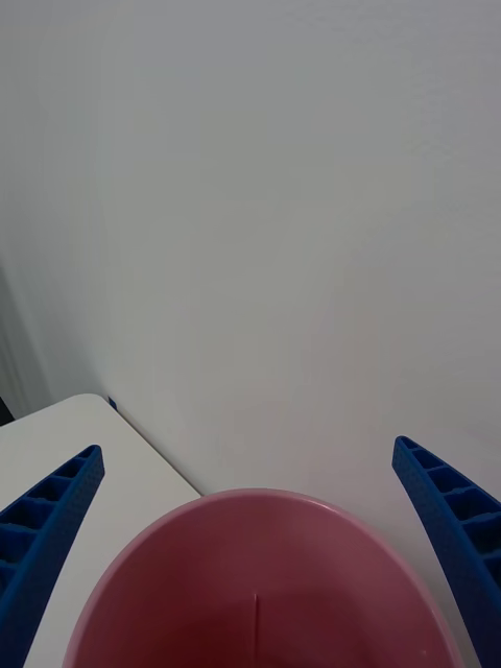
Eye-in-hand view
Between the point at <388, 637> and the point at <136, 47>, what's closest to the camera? The point at <388, 637>
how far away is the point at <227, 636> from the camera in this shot 27.3 cm
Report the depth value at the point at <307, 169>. 25.1 cm
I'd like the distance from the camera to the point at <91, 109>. 42.3 cm
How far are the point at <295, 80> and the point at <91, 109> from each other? 28.0 cm
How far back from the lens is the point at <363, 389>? 27.4 cm
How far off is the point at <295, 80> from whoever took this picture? 23.7 cm
